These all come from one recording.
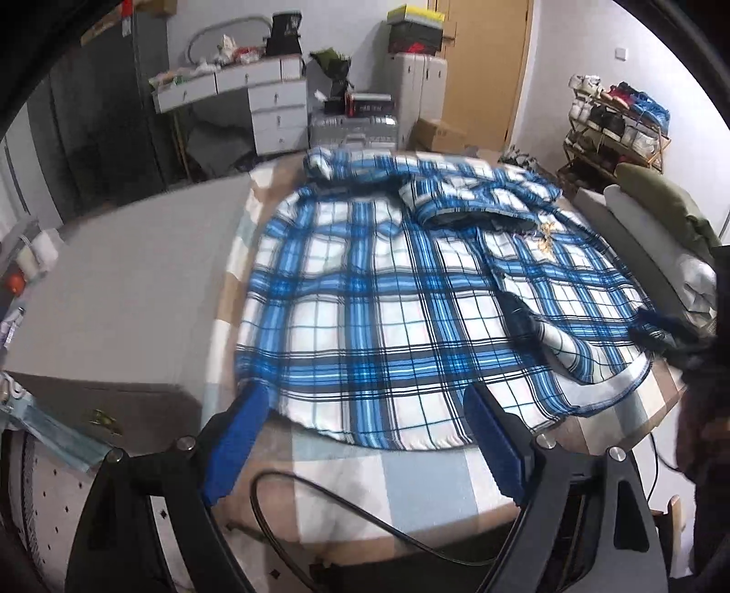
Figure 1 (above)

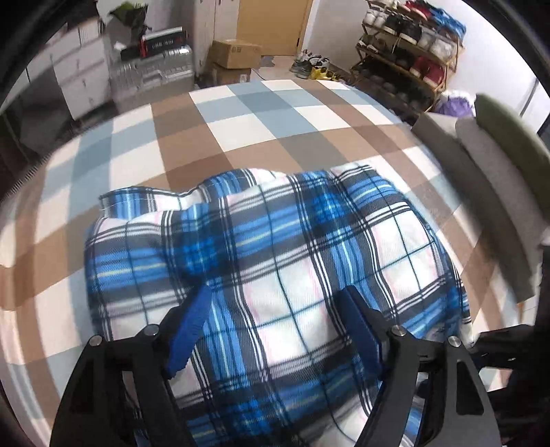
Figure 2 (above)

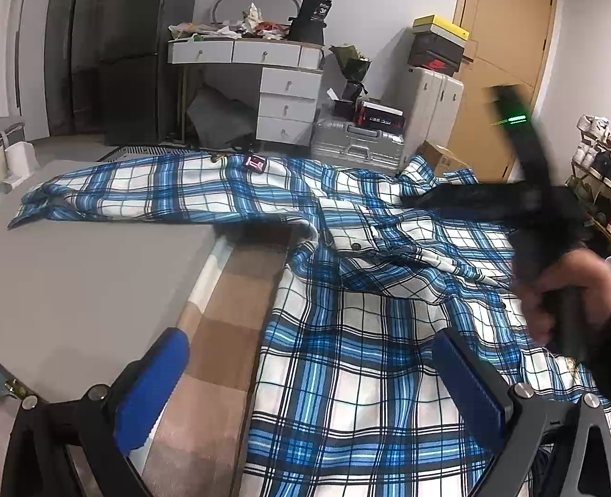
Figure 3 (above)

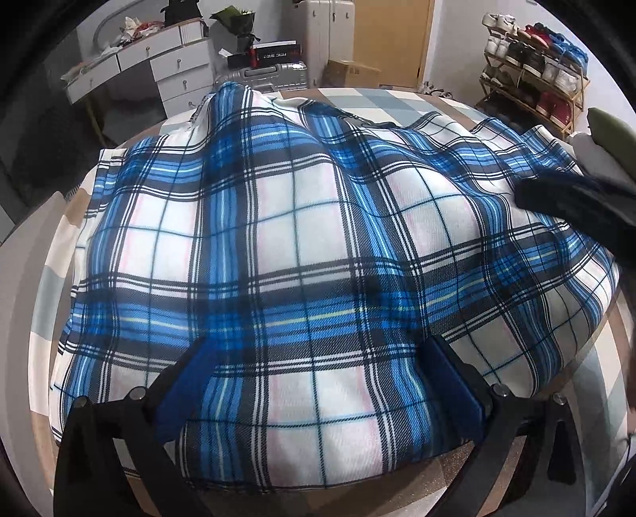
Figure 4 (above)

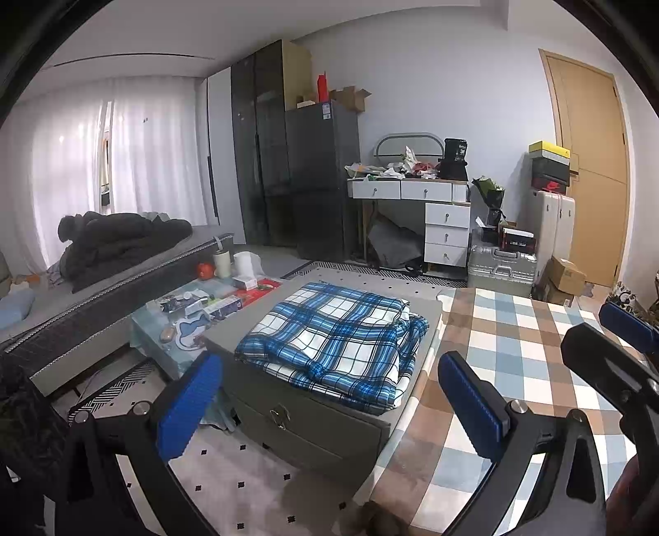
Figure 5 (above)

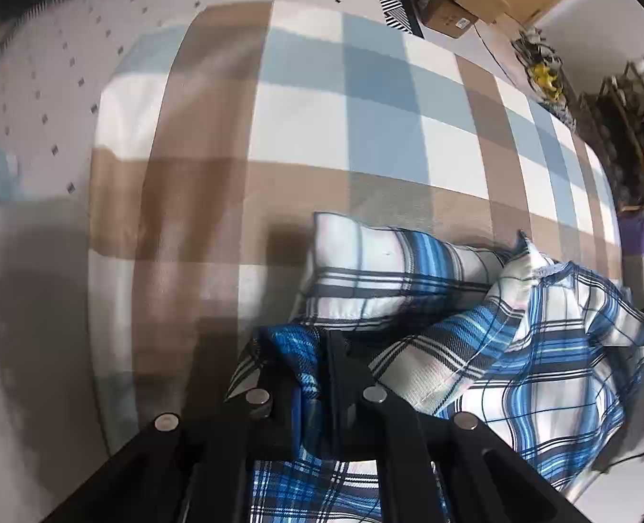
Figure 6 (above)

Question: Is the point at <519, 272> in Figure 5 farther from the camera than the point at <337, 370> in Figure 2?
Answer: yes

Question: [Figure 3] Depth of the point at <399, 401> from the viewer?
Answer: 200 mm

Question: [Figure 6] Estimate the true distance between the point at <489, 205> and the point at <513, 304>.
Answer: 114 mm

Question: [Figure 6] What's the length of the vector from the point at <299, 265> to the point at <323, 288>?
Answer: 44 mm

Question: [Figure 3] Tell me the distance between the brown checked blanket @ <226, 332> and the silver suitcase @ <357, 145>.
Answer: 1313 mm

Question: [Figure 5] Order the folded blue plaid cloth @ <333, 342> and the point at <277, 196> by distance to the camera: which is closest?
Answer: the folded blue plaid cloth @ <333, 342>

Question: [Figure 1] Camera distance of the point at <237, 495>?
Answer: 187 mm

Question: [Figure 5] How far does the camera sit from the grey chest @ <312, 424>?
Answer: 380 mm

